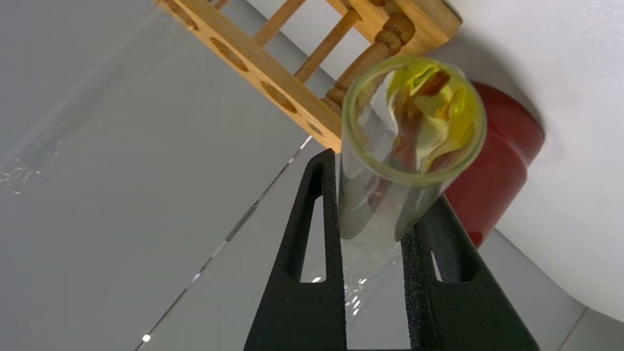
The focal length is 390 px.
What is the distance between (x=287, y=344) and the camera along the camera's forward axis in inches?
2.77

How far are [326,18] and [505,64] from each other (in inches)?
5.81

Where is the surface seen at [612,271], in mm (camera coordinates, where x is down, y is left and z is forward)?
(82, -258, 315)

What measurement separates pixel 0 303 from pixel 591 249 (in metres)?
0.52

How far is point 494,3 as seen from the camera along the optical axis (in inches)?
6.45

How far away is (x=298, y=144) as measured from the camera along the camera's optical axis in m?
0.40

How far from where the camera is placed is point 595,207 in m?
0.25

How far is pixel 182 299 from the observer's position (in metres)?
0.39

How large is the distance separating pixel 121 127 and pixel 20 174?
0.312 feet

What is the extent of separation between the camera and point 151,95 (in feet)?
1.23

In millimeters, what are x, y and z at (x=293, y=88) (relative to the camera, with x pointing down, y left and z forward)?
(-39, 8, 173)

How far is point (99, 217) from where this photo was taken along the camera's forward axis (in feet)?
1.23

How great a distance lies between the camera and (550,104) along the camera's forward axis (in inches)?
7.57

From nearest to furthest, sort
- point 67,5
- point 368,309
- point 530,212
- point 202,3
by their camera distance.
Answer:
point 202,3 < point 530,212 < point 67,5 < point 368,309

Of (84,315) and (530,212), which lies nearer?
(530,212)

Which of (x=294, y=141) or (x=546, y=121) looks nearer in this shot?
(x=546, y=121)

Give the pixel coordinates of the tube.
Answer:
(411, 119)

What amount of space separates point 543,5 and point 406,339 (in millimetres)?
384
